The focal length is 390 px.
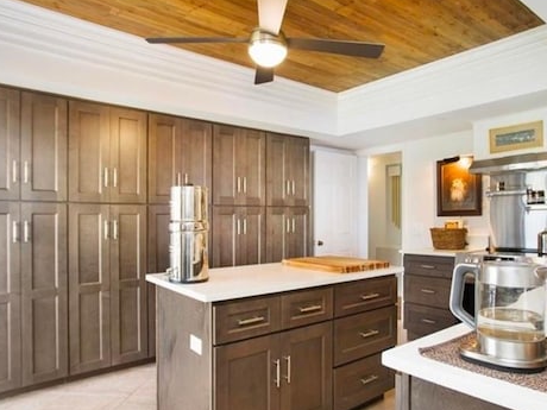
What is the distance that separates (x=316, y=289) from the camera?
89.9 inches

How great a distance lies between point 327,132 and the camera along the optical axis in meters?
4.57

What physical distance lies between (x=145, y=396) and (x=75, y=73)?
2451mm

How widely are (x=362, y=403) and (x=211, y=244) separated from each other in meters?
2.04

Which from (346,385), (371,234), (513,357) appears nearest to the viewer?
(513,357)

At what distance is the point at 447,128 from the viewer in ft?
14.1

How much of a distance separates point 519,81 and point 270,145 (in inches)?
95.2

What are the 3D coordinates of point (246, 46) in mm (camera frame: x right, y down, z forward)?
(-218, -1303, 3258)

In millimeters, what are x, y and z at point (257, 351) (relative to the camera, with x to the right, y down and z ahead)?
(-80, 749, 2032)

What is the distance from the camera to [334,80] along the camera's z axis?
160 inches

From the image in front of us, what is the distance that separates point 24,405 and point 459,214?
4388 mm

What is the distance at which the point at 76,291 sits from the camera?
3.20 m

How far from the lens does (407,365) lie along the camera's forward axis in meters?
0.95

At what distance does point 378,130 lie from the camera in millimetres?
4337

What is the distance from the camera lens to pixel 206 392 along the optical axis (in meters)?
1.90

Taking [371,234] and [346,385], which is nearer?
[346,385]

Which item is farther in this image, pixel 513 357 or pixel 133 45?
pixel 133 45

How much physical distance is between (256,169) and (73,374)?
2.47 meters

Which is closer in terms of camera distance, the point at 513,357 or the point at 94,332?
the point at 513,357

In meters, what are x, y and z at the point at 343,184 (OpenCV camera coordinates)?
(0.97, -0.28, 5.44)

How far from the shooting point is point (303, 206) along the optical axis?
15.5 feet

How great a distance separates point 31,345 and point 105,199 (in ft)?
3.95

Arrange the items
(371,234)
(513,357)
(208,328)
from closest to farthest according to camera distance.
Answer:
(513,357), (208,328), (371,234)
